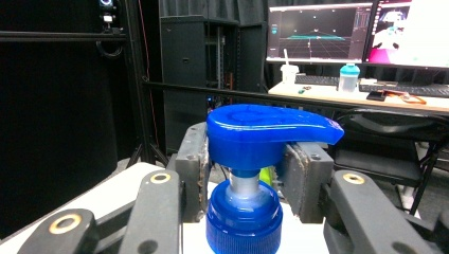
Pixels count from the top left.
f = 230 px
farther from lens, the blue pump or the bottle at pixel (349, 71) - the bottle
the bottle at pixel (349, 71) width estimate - 3.1 in
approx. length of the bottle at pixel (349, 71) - 5.3 in
